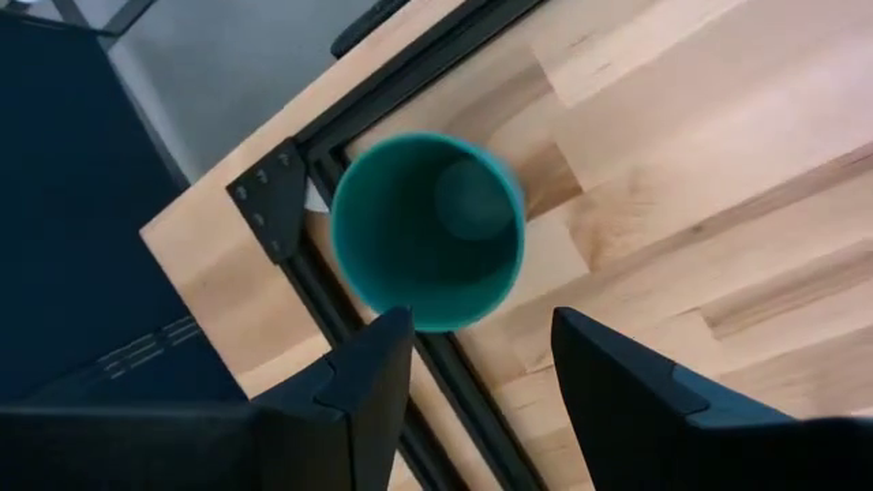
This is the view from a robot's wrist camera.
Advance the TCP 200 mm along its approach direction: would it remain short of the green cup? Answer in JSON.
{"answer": false}

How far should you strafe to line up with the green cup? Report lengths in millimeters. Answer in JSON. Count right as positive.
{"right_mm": -18}

